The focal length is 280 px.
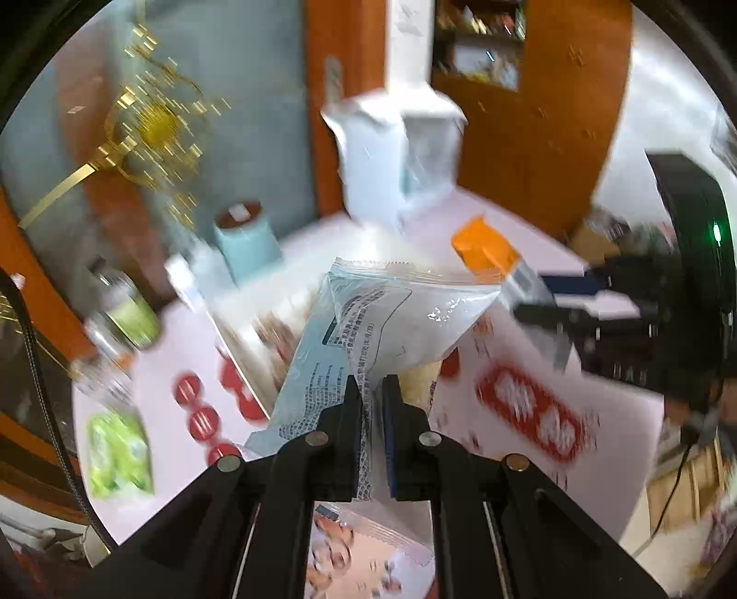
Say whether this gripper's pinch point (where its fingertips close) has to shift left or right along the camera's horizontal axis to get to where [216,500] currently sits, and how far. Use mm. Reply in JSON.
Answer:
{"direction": "left", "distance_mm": 37}

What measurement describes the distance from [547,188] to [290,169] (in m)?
1.774

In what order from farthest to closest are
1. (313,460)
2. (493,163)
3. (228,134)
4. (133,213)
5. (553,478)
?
1. (493,163)
2. (228,134)
3. (133,213)
4. (553,478)
5. (313,460)

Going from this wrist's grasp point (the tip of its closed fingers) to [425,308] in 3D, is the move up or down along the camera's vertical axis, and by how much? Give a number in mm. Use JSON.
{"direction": "up", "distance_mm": 37}

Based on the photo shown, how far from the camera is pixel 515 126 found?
1.401m

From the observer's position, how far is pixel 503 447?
321mm

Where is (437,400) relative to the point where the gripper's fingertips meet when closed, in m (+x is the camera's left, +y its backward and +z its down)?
(-0.099, -0.240, 0.086)

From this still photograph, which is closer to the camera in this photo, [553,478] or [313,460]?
[313,460]

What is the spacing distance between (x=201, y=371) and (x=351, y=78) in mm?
633

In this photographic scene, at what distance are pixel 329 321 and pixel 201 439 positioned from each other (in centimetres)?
30.5

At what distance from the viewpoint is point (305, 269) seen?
17.89 inches

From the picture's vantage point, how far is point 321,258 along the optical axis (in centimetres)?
46.6

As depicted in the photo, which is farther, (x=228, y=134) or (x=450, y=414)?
(x=228, y=134)

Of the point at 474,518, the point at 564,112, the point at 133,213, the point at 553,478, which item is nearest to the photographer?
the point at 474,518

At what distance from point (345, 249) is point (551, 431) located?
0.453 m

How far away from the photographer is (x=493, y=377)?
0.390m

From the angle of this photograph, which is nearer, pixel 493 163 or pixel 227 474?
pixel 227 474

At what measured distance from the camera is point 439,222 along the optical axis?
651 millimetres

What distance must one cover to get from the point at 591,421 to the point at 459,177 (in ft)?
7.085

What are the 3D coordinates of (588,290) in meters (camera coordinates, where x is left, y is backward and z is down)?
(-0.140, -0.138, -0.014)

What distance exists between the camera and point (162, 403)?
0.349 meters

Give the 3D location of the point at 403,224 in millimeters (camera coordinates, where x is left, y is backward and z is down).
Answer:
(-79, -576, -186)

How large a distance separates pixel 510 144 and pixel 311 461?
7.008ft

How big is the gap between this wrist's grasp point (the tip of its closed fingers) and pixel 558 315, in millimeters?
115

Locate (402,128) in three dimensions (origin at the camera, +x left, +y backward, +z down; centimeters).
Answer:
(-6.1, -40.0, -30.8)

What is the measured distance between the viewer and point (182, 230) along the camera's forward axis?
1.448 feet

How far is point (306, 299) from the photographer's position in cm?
48.2
